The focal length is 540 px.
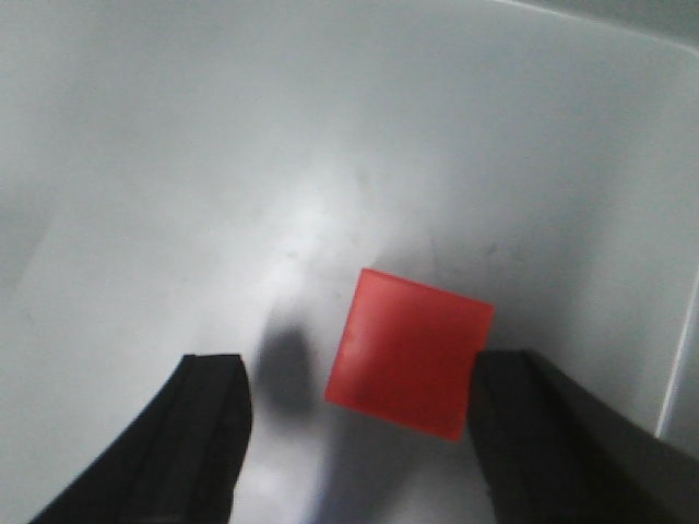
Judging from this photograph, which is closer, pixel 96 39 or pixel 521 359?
pixel 521 359

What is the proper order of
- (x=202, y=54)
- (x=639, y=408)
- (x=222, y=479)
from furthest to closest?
(x=202, y=54) > (x=639, y=408) > (x=222, y=479)

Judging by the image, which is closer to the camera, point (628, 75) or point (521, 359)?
point (521, 359)

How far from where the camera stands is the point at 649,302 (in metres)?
0.170

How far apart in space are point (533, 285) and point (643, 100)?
0.229 feet

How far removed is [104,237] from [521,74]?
15.0 centimetres

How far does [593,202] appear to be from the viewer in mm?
174

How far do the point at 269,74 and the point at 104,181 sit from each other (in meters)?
0.067

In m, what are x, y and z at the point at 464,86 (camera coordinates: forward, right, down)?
(0.180, 0.038, -0.052)

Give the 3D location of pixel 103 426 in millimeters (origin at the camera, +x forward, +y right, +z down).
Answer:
(178, -80, 60)

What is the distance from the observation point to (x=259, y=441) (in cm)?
17.4

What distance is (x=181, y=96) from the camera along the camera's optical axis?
0.187m

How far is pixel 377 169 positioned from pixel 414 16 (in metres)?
0.054

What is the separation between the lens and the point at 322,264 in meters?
0.178

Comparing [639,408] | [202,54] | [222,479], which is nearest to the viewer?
[222,479]

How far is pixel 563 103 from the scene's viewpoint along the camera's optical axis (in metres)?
0.178

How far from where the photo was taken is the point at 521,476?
0.260 feet

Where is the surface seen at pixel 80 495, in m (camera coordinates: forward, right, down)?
(0.073, -0.036, 0.034)

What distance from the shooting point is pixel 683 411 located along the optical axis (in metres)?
0.161

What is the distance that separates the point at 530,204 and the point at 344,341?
8.0cm

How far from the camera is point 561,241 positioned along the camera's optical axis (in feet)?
0.570

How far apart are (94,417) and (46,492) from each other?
0.029 m

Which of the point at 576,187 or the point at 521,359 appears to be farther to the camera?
the point at 576,187
